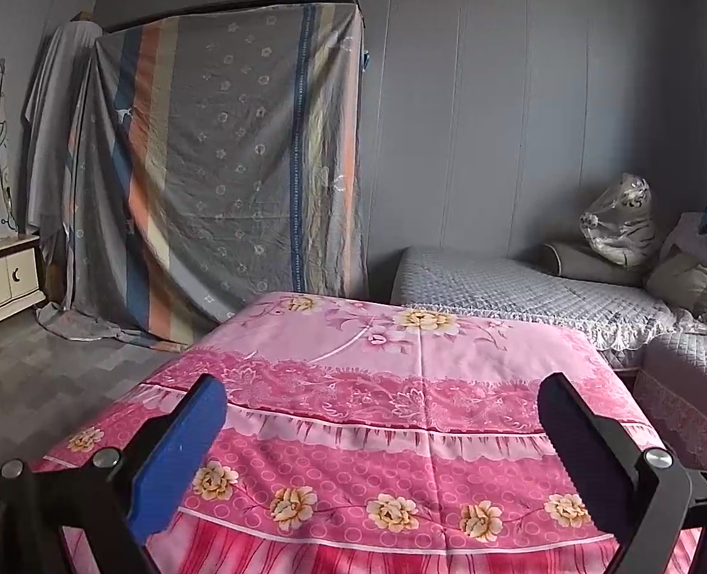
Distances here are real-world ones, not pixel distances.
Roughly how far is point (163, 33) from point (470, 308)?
1870 mm

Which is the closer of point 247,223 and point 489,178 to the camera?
point 247,223

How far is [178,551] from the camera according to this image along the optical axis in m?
0.24

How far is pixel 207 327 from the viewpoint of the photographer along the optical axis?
1.76m

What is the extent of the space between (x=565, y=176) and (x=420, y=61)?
105.0cm

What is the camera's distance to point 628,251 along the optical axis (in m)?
1.70

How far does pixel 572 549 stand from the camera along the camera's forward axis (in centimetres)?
23.9

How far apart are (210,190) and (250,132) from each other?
31.3 centimetres

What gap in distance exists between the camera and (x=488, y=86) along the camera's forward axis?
5.979ft

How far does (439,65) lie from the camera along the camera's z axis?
182.1cm

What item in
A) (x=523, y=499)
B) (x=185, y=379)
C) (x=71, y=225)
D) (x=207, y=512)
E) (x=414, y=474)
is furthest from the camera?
(x=71, y=225)

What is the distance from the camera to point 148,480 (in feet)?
0.24

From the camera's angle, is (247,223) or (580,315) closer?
(580,315)

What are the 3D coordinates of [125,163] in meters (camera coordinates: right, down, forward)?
(-1.149, -0.589, 1.614)

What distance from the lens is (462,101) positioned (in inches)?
73.48

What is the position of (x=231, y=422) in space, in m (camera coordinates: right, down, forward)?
(-0.146, 0.161, 0.425)

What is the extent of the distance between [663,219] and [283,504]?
2418 millimetres

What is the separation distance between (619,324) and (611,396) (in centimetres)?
87.4

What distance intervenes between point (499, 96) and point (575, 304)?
1234mm

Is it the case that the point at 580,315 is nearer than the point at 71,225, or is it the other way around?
the point at 580,315

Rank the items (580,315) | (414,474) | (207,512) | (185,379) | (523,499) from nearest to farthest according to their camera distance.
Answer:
(207,512) < (523,499) < (414,474) < (185,379) < (580,315)

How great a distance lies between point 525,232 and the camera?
202.6 cm

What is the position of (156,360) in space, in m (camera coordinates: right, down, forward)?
(-0.900, 0.342, 1.584)
